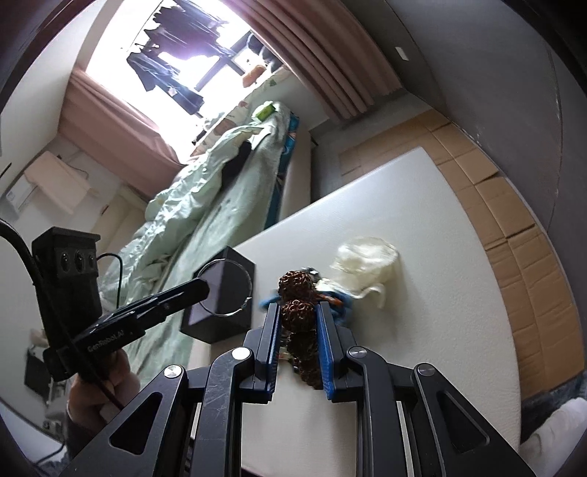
In this photo, of point (369, 150) and the worktop at (422, 294), the more distant one is point (369, 150).
The depth at point (397, 357) is 14.9 centimetres.
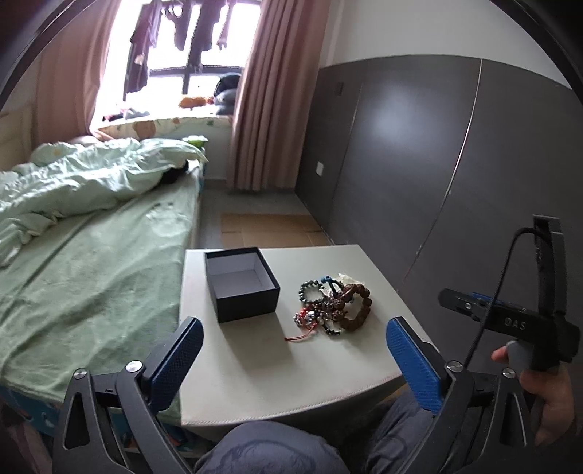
In this photo, of point (340, 144) and the dark box at (242, 282), the more distant one is point (340, 144).
The depth at the pale table at (254, 364) is 29.3 centimetres.
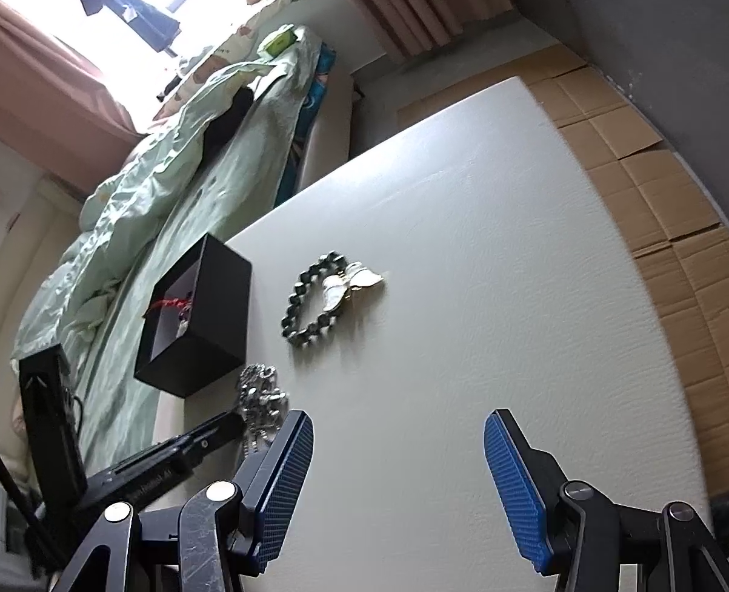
In this photo, of the box at (222, 306) and point (284, 101), the more distant one is point (284, 101).
The depth at point (245, 542) is 6.4 centimetres.
